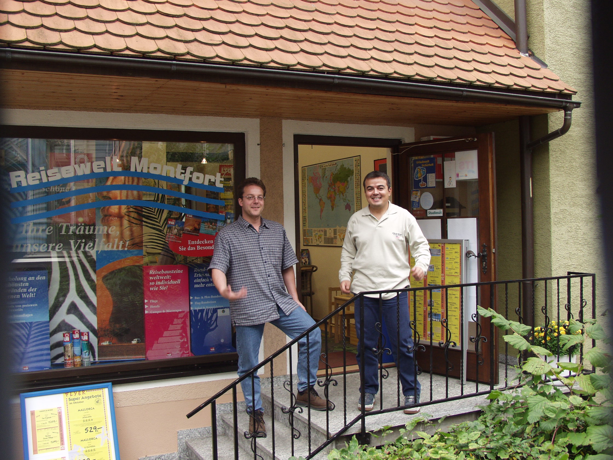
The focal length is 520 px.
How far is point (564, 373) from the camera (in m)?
4.922
